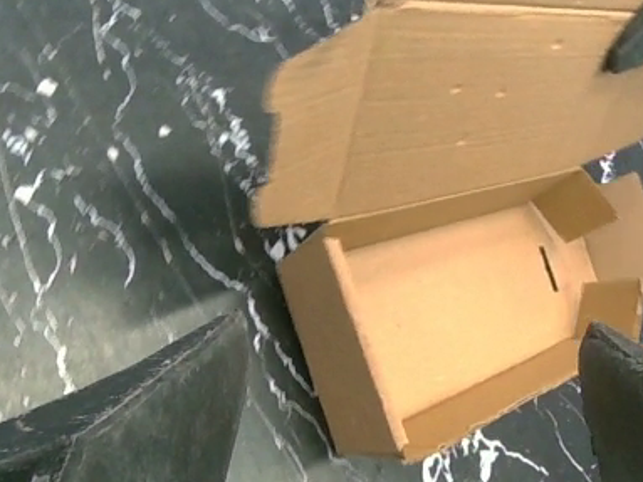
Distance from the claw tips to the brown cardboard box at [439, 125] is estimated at fourteen centimetres.
